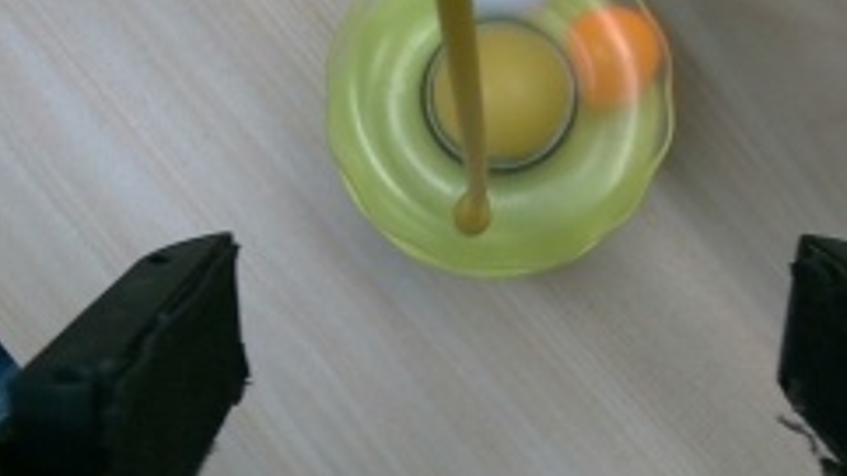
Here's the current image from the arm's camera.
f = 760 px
**Question:** Width of the orange ball at (614, 40) please. Round it.
**Answer:** 2 centimetres

